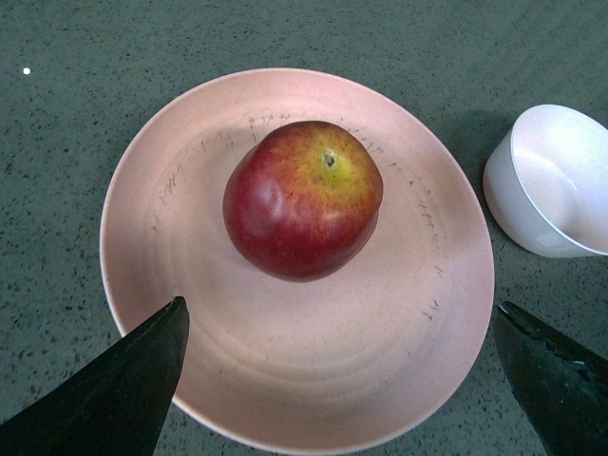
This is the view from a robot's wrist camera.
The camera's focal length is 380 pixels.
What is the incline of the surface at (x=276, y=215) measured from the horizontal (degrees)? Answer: About 42°
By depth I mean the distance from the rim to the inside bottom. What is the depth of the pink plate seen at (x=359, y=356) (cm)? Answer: About 2.6 cm
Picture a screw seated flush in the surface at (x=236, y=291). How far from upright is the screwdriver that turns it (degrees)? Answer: About 1°
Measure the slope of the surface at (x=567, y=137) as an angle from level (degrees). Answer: About 70°
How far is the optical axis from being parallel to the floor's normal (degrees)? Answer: About 29°
